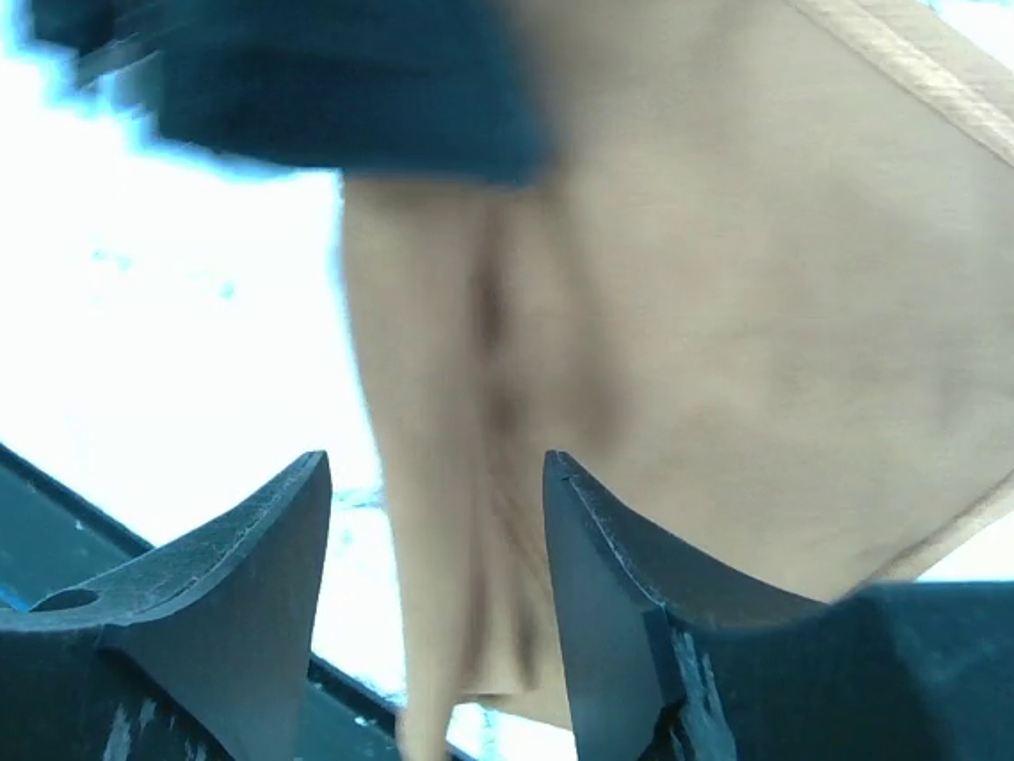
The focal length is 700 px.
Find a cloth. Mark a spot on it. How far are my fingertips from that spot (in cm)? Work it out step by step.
Where the fingertips would meet: pixel (435, 469), depth ≈ 14.9 cm
Cloth: pixel (326, 57), depth ≈ 12.2 cm
Ahead = object depth - fingertip depth = 12.2 - 14.9 = -2.7 cm
Right of the fingertips ≈ -1.8 cm
Down from the fingertips ≈ -7.6 cm
Straight-line distance = sqrt(ahead^2 + right^2 + down^2) = sqrt((-2.7)^2 + (-1.8)^2 + (-7.6)^2) = 8.3 cm
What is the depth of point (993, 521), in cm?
18.1
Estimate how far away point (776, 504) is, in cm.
19.7
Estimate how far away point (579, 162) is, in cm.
18.2
